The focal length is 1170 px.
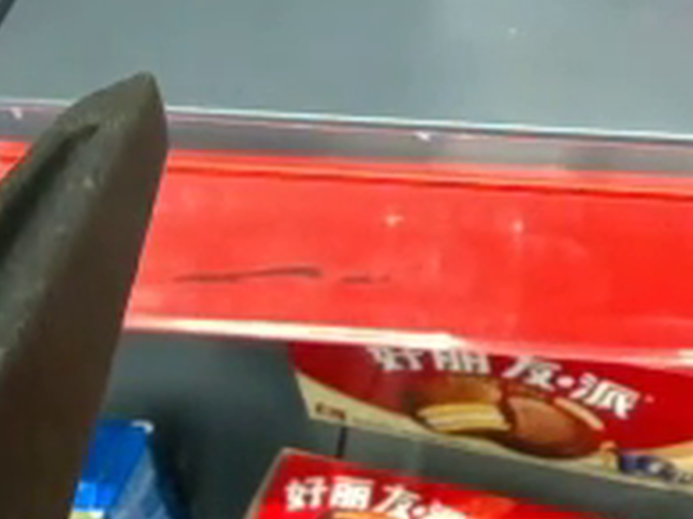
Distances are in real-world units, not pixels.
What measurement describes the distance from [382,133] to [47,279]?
148mm

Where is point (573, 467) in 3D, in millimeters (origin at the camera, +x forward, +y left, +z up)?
(606, -119, -108)

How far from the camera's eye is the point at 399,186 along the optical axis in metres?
0.234

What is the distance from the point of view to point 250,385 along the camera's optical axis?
0.660 m

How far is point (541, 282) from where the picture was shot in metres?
0.234

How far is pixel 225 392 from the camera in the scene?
2.168 feet

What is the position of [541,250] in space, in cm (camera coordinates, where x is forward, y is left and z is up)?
(23.2, -3.9, 0.2)

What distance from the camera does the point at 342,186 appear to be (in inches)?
9.36

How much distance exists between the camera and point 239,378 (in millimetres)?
663

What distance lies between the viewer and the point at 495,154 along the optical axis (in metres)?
0.235

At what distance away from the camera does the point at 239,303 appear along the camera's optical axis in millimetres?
252

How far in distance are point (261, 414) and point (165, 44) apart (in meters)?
0.408

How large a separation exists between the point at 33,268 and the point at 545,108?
155 mm

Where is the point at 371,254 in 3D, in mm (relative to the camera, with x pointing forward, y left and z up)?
(241, -6, 1)

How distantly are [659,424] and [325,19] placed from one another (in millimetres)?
356

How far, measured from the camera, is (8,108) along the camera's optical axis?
0.261m

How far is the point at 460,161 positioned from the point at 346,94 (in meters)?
0.029
